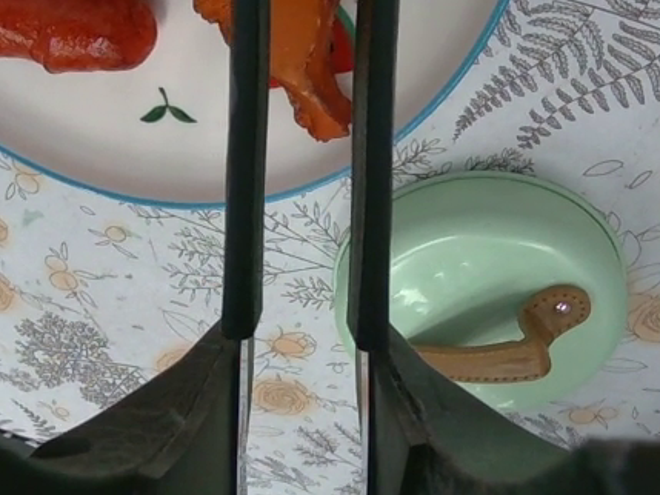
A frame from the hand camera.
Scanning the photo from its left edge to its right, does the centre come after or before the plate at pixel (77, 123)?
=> after
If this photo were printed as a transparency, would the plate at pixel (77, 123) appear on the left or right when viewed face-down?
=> right
